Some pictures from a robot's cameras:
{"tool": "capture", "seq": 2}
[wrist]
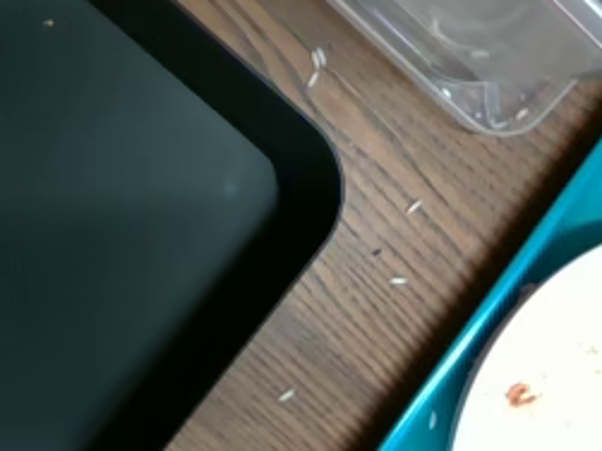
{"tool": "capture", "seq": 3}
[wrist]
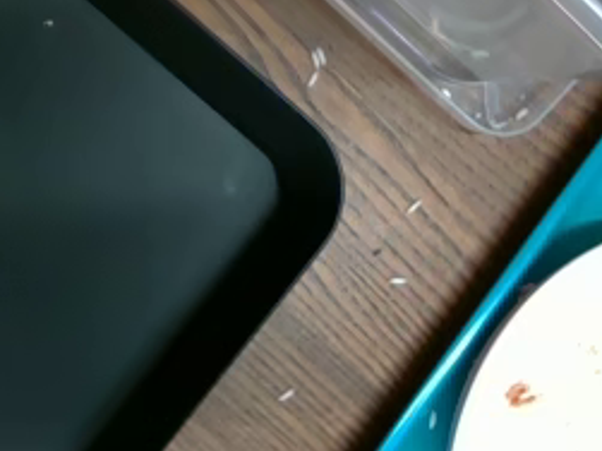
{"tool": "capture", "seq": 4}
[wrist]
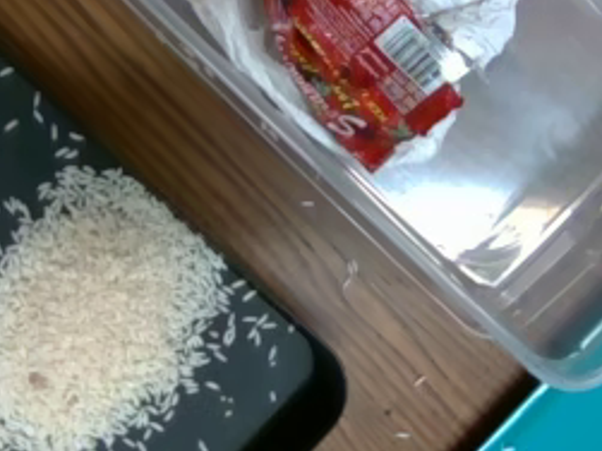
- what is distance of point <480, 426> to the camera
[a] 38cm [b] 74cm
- [a]
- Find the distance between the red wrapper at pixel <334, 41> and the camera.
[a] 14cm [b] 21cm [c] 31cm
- [c]
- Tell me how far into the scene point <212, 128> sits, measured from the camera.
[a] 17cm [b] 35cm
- [b]
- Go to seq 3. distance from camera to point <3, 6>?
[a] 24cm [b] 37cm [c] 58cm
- [a]
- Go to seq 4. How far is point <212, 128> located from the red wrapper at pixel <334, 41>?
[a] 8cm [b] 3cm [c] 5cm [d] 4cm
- [a]
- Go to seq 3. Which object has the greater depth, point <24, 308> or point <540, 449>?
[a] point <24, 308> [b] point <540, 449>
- [b]
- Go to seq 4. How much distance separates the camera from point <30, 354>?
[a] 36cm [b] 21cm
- [a]
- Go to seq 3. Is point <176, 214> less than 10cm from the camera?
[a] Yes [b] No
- [b]
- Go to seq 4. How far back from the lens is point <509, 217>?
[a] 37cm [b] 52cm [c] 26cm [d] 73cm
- [a]
